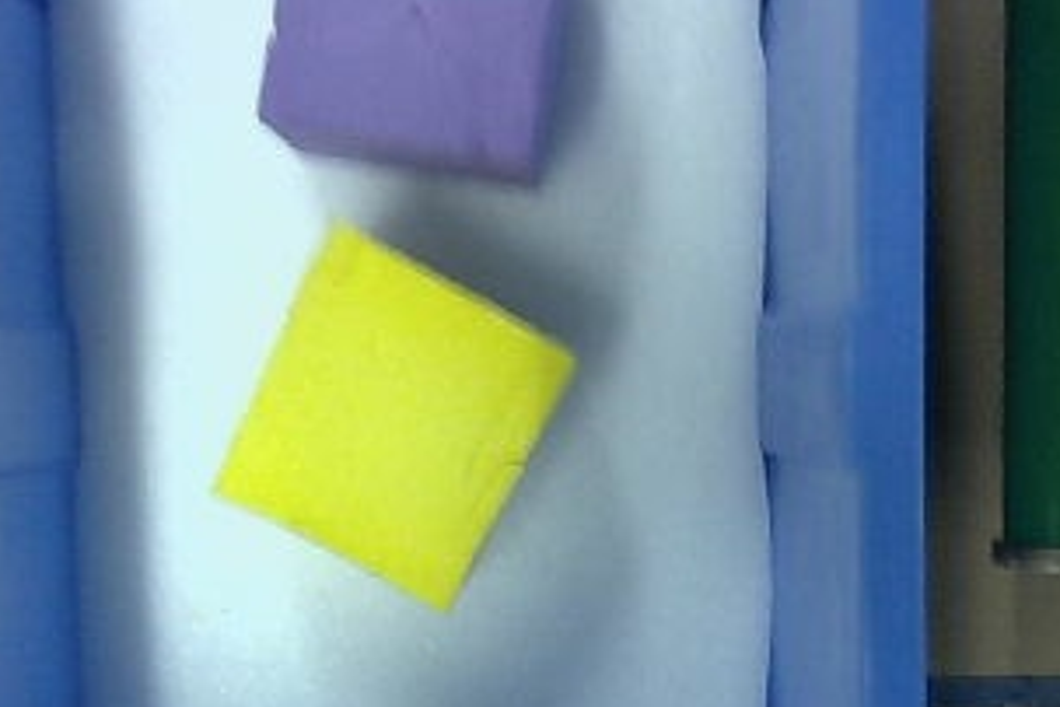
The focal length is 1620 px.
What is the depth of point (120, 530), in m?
0.403
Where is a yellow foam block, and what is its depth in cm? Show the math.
Location: (407, 397)
Opposite edges: (323, 544), (458, 287)
Apparent size = √((458 − 323)² + (544 − 287)²) = 290 px
True size ≈ 6.1 cm
Depth = focal length × true size / apparent size = 1620 × 6.1 / 290 = 34.1 cm
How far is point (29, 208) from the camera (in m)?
0.375
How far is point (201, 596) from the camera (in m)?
0.404
